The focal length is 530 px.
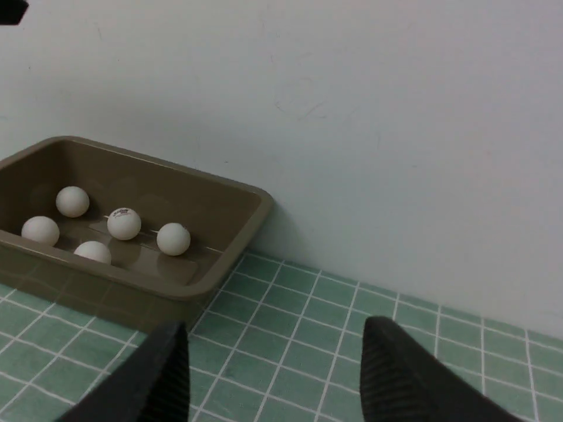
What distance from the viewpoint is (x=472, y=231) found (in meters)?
0.446

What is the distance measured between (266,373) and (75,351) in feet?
0.431

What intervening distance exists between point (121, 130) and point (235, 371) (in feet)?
0.889

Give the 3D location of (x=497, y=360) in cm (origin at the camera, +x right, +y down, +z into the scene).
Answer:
(15.1, 10.5, 38.0)

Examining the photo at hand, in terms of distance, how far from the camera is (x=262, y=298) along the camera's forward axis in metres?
0.413

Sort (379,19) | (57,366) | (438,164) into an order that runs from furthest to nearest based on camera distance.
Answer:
(438,164)
(379,19)
(57,366)

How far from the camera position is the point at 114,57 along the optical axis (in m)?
0.476

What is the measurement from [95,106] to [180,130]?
0.091 m

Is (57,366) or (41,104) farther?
(41,104)

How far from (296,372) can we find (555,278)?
0.232m

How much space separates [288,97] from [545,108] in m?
0.189

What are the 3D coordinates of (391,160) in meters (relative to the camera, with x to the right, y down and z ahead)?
(0.089, -0.041, 0.439)

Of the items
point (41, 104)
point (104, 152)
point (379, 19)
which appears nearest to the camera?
point (379, 19)

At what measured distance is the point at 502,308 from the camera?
0.459 metres

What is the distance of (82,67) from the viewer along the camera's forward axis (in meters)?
0.492

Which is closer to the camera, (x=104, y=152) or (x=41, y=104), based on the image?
(x=104, y=152)

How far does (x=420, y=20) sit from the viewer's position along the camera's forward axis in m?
0.385

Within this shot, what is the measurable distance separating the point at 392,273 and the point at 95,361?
0.261 m

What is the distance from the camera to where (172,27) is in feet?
1.461

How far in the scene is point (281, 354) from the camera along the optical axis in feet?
1.209

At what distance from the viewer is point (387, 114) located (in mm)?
423

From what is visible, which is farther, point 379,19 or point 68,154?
point 68,154

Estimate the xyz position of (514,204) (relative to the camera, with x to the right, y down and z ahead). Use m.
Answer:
(0.181, -0.005, 0.425)
